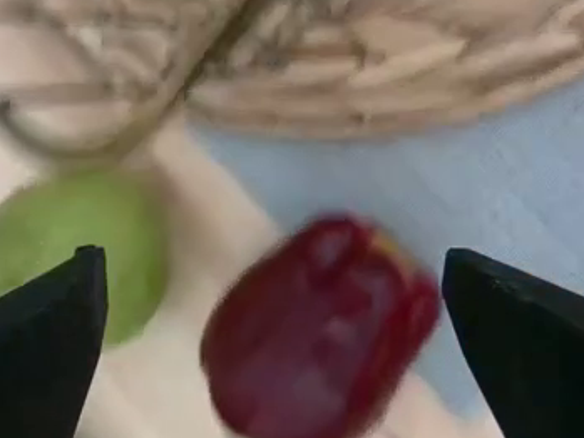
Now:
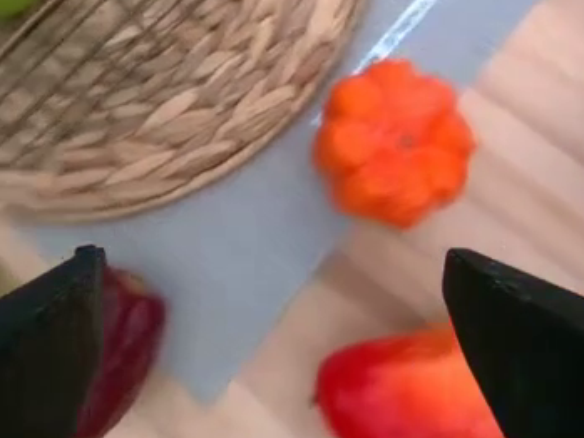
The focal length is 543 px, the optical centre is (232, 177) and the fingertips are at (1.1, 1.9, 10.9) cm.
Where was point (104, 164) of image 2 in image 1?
[345, 55]
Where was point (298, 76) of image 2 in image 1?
out of view
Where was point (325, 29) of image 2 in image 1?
out of view
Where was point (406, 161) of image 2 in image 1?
out of view
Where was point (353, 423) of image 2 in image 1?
out of view
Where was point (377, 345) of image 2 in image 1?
out of view
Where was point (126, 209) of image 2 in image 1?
[373, 127]
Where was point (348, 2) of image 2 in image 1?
out of view
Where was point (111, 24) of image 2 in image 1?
out of view
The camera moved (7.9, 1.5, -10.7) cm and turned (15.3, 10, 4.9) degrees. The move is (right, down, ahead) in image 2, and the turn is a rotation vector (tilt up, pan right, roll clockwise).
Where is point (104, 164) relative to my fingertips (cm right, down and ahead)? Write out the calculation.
In image 1: (345, 55)
Lens distortion: small
Without the rotation = (345, 55) rotated by (-15.3, -10, -4.9) degrees = (242, 198)
Parallax in x = 242 - 104 = 138 px
Pixels from centre = 242 - 232 = 10 px
Depth = (focal length * move right - pixels from centre * move ahead) / parallax = (543 * 7.9 - 10 * (-10.7)) / 138 = (4289.7 - (-107)) / 138 = 4396.7 / 138 = 31.9 cm
Right of the camera = (x - centre x) * depth / focal length = (104 - 232) * 31.9 / 543 = -7.5 cm
Down from the camera = (y - centre y) * depth / focal length = (164 - 177) * 31.9 / 543 = -0.8 cm
From the fingertips = (right, down, depth) - fingertips = (-7.5, -0.8, 31.9) - (1.1, 1.9, 10.9) = (-8.6, -2.7, 21.0) cm
Between the fingers? no
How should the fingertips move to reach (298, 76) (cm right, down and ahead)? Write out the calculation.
In image 1: out of view, so can't triangulate
Estimated depth ≈ 30.5 cm
Right of the camera = (x - centre x) * depth / focal length = (298 - 232) * 30.5 / 543 = 3.7 cm
Down from the camera = (y - centre y) * depth / focal length = (76 - 177) * 30.5 / 543 = -5.7 cm
From the fingertips = (right, down, depth) - fingertips = (3.7, -5.7, 30.5) - (1.1, 1.9, 10.9) = (2.6, -7.6, 19.6) cm
Between the fingers? no
